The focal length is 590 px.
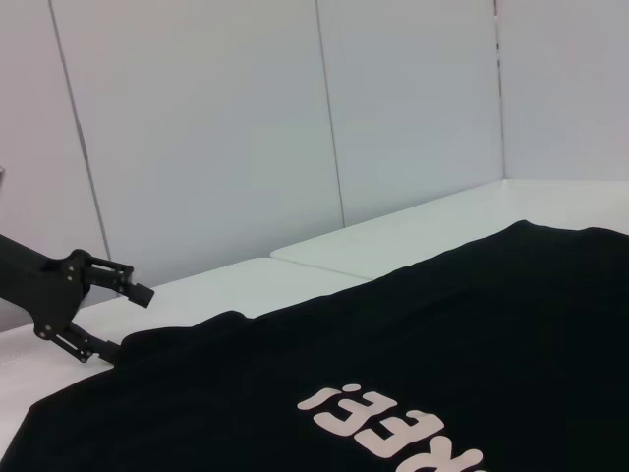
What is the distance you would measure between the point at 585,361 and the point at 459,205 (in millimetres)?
649

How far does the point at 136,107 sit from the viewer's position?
0.82 meters

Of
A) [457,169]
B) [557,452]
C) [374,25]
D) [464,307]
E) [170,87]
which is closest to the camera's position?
[557,452]

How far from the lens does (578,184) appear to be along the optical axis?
1.09 metres

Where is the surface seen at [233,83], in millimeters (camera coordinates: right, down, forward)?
(-129, -231, 891)

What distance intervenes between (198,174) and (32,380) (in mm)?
406

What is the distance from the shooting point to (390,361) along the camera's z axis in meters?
0.48

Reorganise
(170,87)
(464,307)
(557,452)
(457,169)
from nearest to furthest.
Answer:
1. (557,452)
2. (464,307)
3. (170,87)
4. (457,169)

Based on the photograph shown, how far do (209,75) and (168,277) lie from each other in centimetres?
30.2

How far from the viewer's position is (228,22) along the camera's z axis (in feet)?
2.86

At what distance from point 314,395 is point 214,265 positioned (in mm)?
508

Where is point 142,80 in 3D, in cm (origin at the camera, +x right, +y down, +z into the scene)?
(-24.2, -21.6, 82.0)

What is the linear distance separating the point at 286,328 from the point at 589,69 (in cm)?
77.7

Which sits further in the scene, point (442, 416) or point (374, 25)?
point (374, 25)

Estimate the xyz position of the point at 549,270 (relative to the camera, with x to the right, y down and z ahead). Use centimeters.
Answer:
(24.9, 3.6, 65.1)

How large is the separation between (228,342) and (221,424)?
139 millimetres

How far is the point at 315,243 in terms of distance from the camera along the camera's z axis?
37.15 inches

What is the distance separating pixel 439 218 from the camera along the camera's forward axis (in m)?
0.98

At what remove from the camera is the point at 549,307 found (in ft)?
1.81

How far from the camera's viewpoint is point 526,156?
1187 mm

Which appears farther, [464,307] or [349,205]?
[349,205]

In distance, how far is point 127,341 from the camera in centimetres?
57.5

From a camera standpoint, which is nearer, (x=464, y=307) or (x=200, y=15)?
(x=464, y=307)
